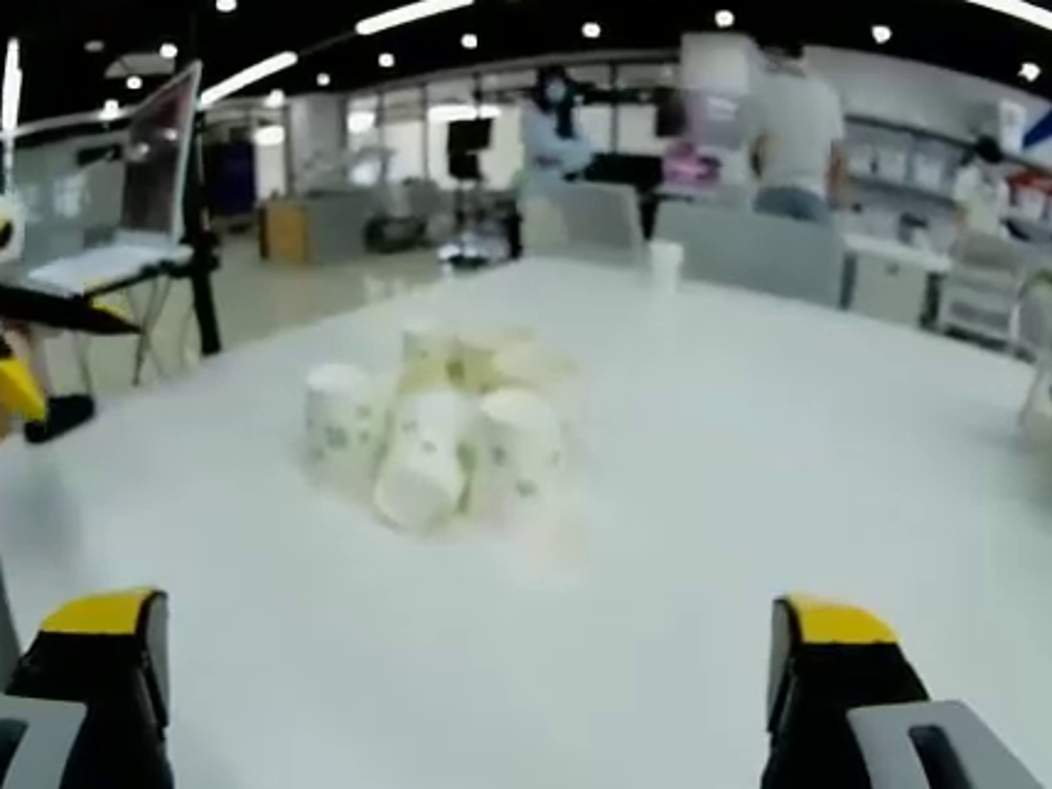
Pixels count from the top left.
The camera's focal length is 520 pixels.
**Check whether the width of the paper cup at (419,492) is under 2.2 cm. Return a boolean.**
False

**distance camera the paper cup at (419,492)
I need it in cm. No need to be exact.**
32 cm.

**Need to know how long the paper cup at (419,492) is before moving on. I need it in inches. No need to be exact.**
4 in.

